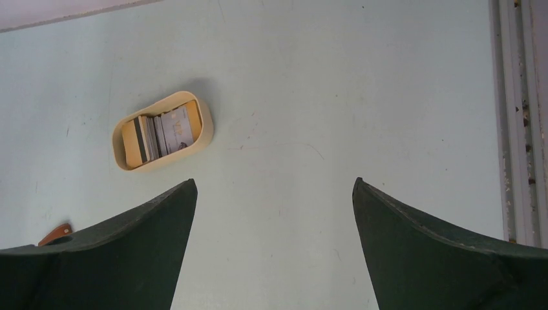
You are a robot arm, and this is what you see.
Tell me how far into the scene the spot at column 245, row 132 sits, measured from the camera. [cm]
47.5 cm
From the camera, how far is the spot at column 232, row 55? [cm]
50.2 cm
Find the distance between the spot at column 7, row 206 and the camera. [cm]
62.4 cm
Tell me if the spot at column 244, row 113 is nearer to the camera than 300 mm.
Nope
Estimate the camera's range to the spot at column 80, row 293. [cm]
6.1 cm
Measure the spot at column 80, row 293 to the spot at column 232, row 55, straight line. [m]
0.490 m
